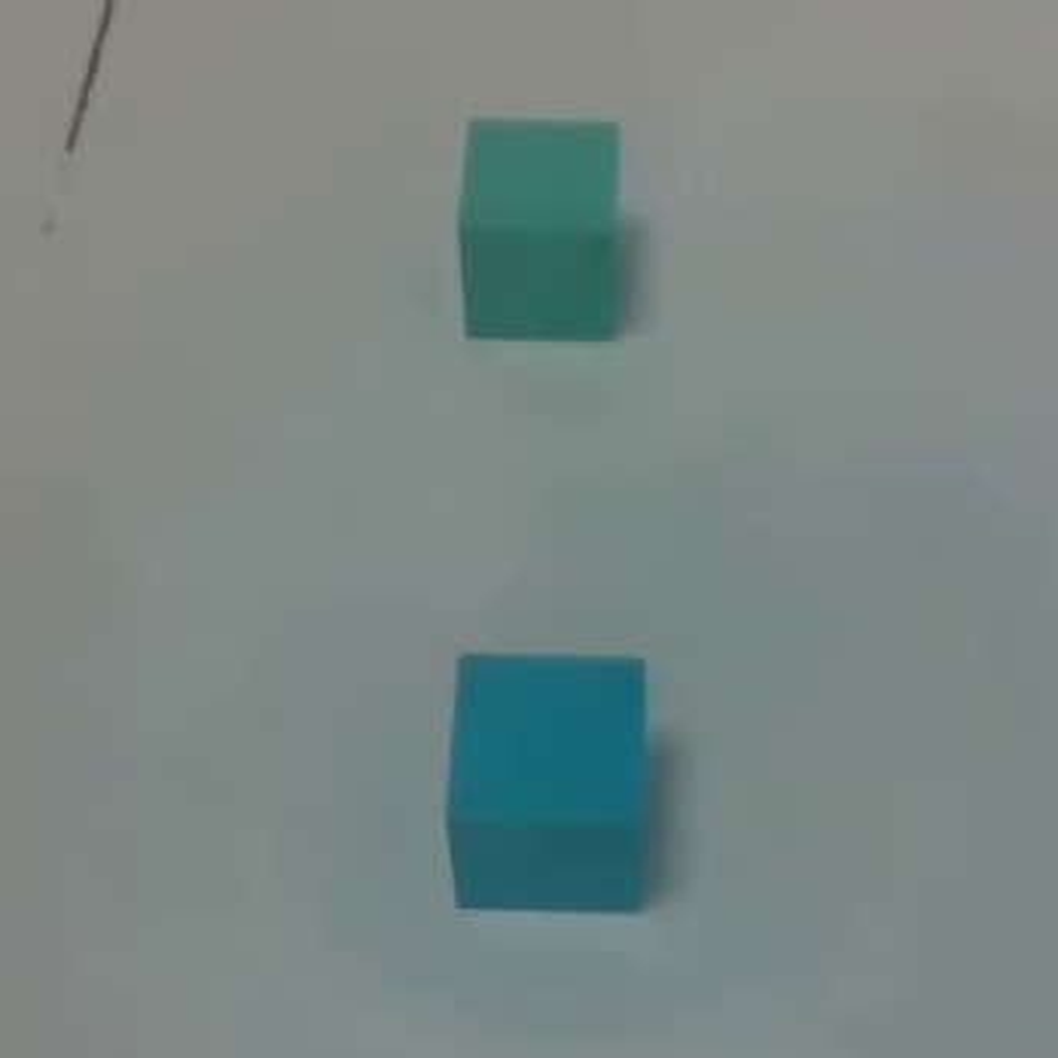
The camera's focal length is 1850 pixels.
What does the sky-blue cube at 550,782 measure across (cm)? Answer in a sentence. In reality, the sky-blue cube at 550,782 is 4.0 centimeters wide.
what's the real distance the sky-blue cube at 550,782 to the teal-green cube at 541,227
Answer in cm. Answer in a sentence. The distance separating the sky-blue cube at 550,782 and the teal-green cube at 541,227 is roughly 17.1 centimeters.
